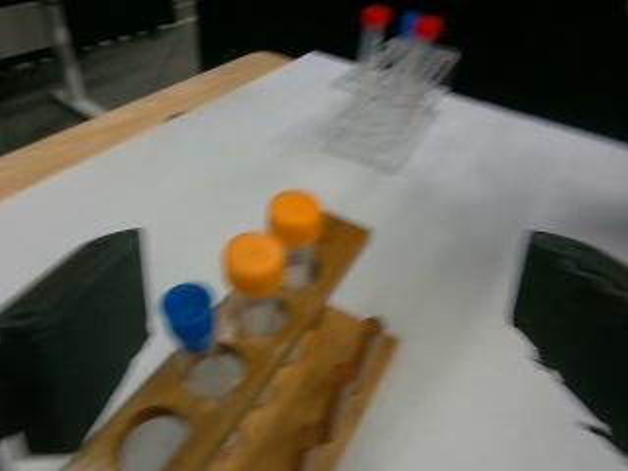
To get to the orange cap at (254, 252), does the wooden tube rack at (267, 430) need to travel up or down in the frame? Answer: up
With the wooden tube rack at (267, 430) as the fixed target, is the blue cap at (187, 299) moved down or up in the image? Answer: down
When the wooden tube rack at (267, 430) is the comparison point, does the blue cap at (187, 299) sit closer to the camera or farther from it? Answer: closer
